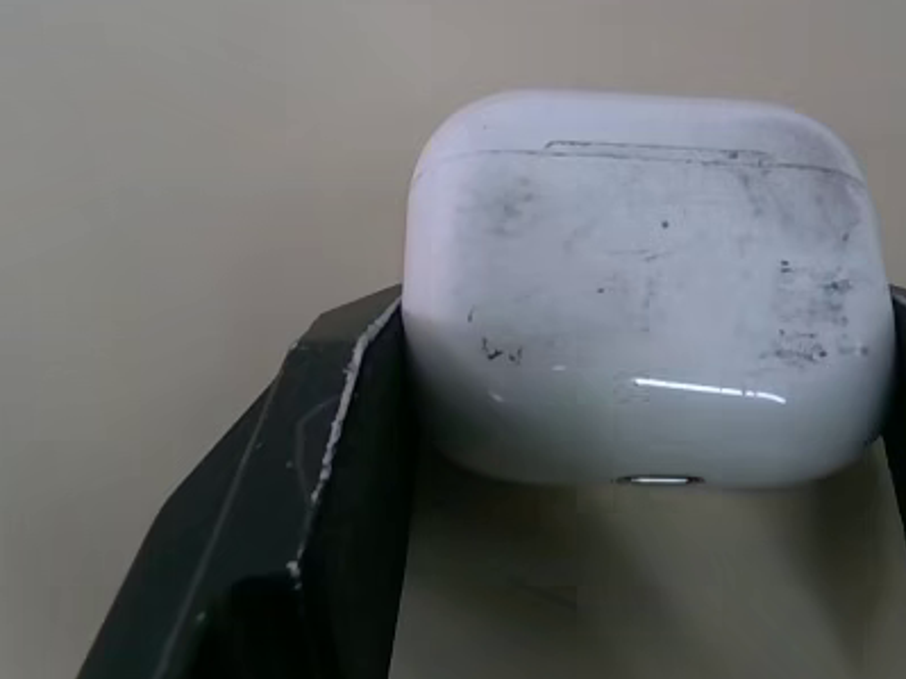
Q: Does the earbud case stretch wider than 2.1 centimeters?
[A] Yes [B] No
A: [A]
